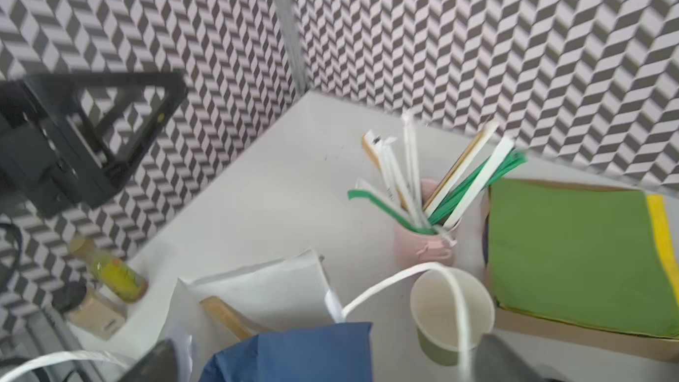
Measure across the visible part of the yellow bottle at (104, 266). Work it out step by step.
Physical size ~ 14.2 cm
Edges: (71, 240), (142, 296)
Size in the image = sqrt((142 - 71)**2 + (296 - 240)**2) = 90 px
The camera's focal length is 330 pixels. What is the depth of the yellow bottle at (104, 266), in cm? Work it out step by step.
Depth = focal length * physical size / size in the image = 330 * 14.2 / 90 = 52.1 cm
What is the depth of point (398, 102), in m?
0.729
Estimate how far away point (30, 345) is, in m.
0.535
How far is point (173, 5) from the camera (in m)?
0.640
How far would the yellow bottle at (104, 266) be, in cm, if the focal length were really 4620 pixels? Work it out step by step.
Depth = focal length * physical size / size in the image = 4620 * 14.2 / 90 = 728.9 cm
